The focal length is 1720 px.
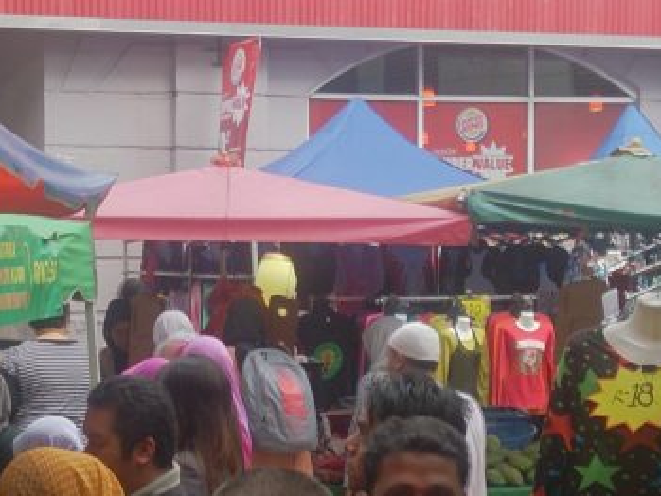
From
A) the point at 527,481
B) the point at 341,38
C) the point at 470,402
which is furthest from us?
the point at 341,38

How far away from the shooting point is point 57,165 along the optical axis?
5432 mm

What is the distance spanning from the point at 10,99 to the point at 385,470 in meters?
16.5

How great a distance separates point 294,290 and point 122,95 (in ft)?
22.0

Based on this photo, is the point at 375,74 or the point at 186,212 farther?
the point at 375,74

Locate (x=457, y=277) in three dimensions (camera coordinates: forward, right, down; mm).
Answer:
(13388, 963, 229)

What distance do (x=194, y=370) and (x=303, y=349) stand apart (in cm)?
677

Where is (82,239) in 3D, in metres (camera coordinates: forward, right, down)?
(9.67, -1.40, -0.05)

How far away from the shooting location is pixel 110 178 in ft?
19.8

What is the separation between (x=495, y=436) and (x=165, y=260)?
4.23m

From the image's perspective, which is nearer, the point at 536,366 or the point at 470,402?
the point at 470,402

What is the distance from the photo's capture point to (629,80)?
20.5 m

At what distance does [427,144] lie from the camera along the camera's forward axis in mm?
19923

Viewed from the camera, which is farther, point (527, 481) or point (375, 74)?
point (375, 74)

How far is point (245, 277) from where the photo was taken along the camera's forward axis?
45.6 ft

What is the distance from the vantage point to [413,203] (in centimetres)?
1242

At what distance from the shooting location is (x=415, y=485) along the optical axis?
132 inches

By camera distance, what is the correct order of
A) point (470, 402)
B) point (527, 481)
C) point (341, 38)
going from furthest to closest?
1. point (341, 38)
2. point (527, 481)
3. point (470, 402)

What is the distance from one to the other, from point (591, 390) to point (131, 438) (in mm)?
2370

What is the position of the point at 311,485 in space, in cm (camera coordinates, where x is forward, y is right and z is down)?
(283, -3, 39)

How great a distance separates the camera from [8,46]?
18.9 m

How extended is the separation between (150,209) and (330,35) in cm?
789

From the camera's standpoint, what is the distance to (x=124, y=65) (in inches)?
734
